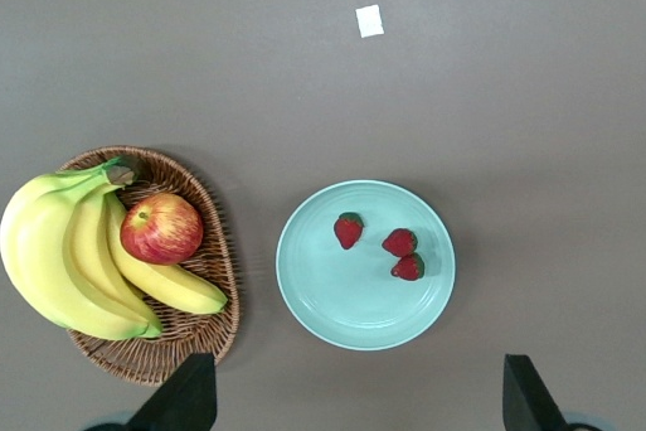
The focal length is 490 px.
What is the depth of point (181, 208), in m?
0.50
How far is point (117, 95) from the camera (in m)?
0.54
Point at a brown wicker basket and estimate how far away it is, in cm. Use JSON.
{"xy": [137, 361], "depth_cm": 57.5}
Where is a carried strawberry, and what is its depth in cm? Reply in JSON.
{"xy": [401, 243], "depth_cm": 52.6}
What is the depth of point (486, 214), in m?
0.55
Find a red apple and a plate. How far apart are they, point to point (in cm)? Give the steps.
Red apple: pixel (163, 228), depth ~ 48.4 cm
Plate: pixel (341, 294), depth ~ 56.8 cm
Offset in the image plane ~ 19.0 cm
Depth offset = 56.8 - 48.4 = 8.4 cm
Straight-line distance = sqrt(offset in the image plane**2 + depth offset**2) = sqrt(19.0**2 + 8.4**2) = 20.8 cm
